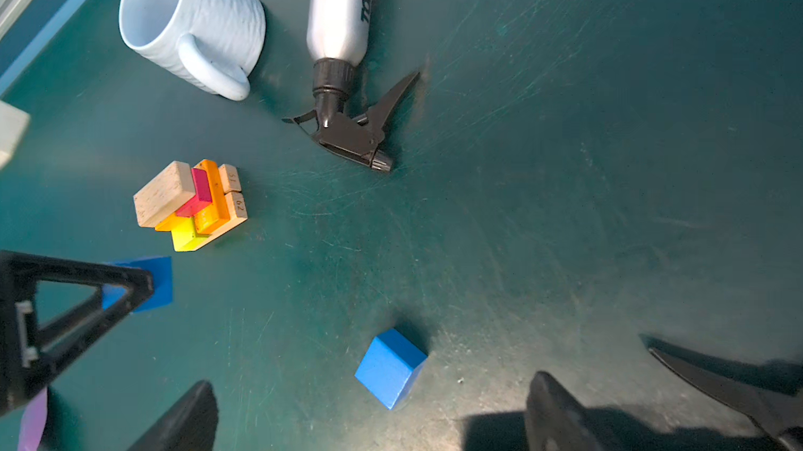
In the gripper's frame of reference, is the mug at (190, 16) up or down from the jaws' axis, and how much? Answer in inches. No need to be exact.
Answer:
Up by 3 in
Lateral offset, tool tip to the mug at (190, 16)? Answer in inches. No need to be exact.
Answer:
Left by 5 in
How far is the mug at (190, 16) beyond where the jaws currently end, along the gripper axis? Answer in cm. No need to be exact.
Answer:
25 cm
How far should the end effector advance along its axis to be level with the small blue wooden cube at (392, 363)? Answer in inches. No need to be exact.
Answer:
4 in
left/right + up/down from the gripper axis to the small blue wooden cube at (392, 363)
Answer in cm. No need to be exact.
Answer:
Right by 2 cm and down by 10 cm
